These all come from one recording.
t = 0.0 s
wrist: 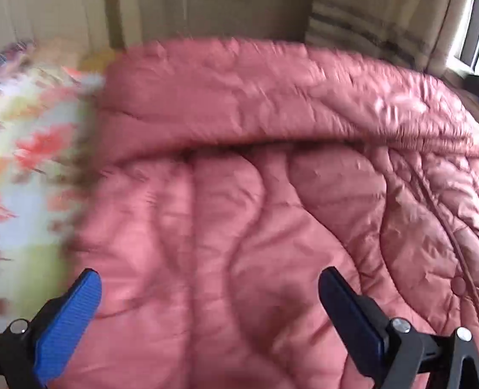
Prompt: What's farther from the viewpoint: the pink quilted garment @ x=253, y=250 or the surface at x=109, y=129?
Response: surface at x=109, y=129

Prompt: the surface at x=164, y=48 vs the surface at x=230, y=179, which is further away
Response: surface at x=164, y=48

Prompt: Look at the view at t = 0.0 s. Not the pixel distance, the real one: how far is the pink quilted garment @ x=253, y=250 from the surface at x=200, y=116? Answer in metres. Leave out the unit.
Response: 0.093

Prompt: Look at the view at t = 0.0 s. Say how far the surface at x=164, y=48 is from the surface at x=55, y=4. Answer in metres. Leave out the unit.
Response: 0.874

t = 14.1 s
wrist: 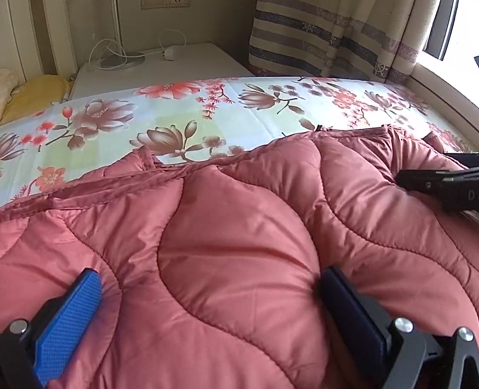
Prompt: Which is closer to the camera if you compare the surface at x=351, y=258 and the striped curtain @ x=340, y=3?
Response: surface at x=351, y=258

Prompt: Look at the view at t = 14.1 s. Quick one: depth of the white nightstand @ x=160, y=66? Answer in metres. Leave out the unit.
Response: 0.701

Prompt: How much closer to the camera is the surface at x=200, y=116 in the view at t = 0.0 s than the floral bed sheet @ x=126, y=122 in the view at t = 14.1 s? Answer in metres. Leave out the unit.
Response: 0.072

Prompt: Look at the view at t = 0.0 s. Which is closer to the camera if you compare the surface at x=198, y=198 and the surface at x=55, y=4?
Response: surface at x=198, y=198

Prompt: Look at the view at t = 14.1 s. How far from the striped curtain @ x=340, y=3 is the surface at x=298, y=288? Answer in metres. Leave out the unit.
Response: 0.694

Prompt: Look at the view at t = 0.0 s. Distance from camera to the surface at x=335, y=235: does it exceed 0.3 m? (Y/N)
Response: N.

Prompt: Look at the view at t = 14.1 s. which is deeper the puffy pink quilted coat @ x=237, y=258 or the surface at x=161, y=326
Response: puffy pink quilted coat @ x=237, y=258

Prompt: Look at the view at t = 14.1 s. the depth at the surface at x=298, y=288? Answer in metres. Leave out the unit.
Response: 0.100

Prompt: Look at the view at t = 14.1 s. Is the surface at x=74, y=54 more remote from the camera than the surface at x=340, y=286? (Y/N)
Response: Y.

